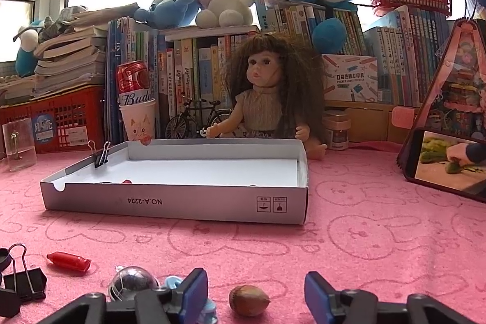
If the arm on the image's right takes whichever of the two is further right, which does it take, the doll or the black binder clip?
the doll
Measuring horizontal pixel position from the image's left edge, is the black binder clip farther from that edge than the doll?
no
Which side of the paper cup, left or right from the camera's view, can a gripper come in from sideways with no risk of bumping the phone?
left
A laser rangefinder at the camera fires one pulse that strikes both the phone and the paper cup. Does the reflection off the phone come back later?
no
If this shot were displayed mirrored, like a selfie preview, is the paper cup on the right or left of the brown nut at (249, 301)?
right
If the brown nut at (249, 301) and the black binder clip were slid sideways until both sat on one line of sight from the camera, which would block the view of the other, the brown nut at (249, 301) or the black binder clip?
the brown nut
